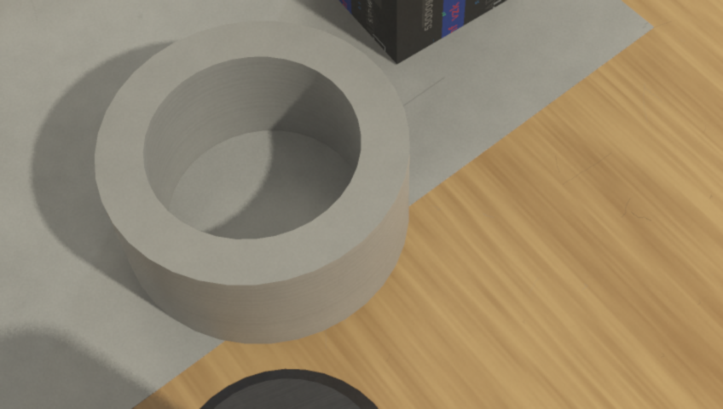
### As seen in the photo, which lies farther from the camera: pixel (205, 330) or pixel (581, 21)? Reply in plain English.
My answer is pixel (581, 21).

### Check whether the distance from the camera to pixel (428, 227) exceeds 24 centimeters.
Yes

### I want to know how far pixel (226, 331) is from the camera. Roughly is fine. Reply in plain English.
About 39 centimeters.

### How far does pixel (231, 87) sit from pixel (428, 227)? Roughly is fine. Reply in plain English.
I'd say 9 centimeters.

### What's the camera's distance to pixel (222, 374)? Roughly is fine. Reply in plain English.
Close to 40 centimeters.

